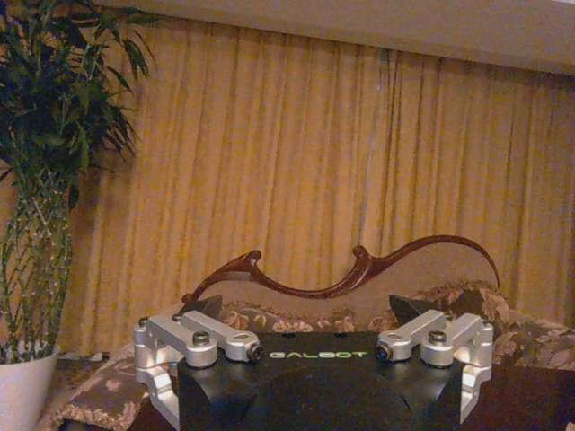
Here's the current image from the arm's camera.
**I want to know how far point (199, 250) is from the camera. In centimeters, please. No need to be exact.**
235 centimeters from the camera.

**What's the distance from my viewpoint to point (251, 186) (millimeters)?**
Around 2367 millimeters.

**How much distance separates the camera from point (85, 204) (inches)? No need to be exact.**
That's 89 inches.

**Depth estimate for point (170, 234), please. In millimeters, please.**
Around 2331 millimeters.

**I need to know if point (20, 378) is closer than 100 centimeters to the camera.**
no

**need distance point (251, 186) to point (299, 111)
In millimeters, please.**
The distance is about 605 millimeters.

